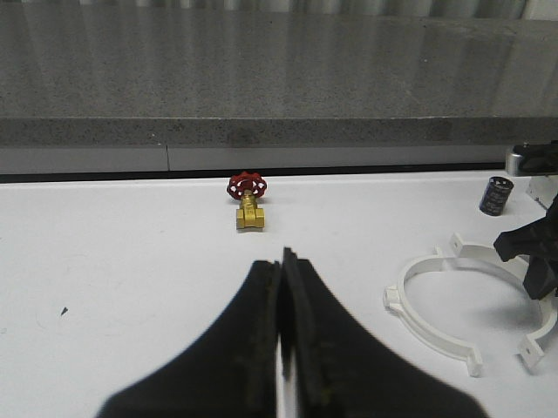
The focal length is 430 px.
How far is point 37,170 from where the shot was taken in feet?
1.915

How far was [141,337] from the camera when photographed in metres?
0.394

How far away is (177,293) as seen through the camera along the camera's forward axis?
17.30 inches

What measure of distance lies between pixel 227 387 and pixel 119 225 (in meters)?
0.497

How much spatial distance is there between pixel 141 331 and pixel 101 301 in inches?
2.31

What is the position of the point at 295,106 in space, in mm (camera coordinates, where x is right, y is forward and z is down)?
(22, 603, -117)

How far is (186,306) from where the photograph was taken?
16.78 inches

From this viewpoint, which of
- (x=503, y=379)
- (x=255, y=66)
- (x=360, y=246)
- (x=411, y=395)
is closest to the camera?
(x=411, y=395)

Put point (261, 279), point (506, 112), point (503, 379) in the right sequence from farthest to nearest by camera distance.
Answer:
point (506, 112), point (503, 379), point (261, 279)

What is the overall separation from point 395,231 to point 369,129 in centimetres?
14.9

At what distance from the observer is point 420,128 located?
60.5cm

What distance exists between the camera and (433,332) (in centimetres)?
39.5

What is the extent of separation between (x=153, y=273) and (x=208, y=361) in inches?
16.41

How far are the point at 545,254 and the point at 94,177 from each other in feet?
1.773

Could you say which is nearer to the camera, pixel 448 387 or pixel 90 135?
pixel 448 387

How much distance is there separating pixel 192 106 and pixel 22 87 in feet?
0.807

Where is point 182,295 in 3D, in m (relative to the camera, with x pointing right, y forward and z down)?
(-0.099, 0.438, 0.108)

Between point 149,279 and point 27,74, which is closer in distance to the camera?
point 149,279

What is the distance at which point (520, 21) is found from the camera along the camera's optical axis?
1.070m

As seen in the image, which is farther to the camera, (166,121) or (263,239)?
(166,121)

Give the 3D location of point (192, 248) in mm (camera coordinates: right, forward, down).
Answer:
(-101, 496, 68)

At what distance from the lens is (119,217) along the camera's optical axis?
0.536 meters

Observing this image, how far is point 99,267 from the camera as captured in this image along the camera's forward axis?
0.464 m
